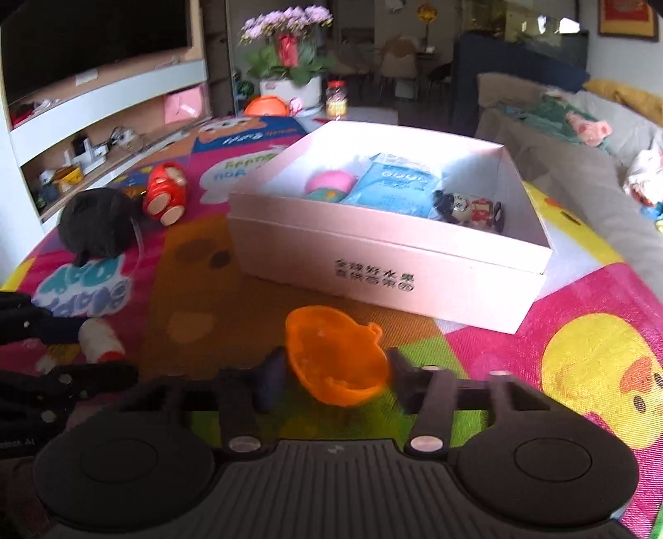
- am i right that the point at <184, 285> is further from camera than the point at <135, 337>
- Yes.
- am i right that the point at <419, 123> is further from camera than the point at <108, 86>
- Yes.
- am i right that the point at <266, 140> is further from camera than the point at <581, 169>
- No.
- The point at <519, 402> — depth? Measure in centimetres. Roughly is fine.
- Approx. 7 cm.
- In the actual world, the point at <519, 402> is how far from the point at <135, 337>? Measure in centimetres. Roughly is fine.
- Approx. 23 cm.
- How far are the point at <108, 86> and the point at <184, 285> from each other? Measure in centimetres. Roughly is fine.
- Approx. 201 cm.
